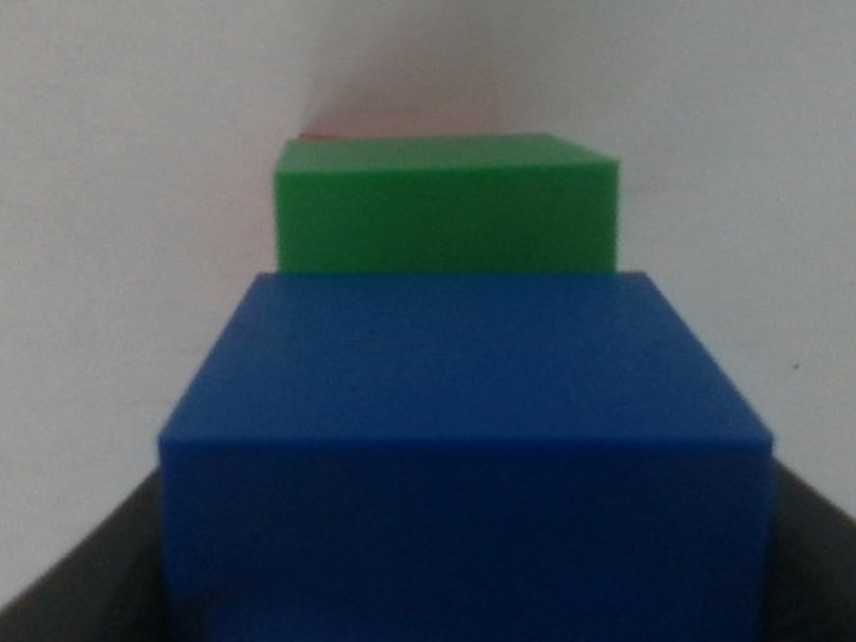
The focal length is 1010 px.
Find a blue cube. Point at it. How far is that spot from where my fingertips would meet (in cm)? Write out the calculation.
Where the fingertips would meet: pixel (464, 513), depth: about 11.9 cm
Blue cube: pixel (465, 440), depth: about 9.9 cm
Ahead = object depth - fingertip depth = 9.9 - 11.9 = -2.0 cm
Right of the fingertips: about -0.1 cm
Down from the fingertips: about -1.2 cm
Total distance = sqrt(ahead^2 + right^2 + down^2) = sqrt((-2.0)^2 + (-0.1)^2 + (-1.2)^2) = 2.3 cm
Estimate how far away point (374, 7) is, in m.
0.237
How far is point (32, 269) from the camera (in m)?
0.239
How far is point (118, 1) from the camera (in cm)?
23.1
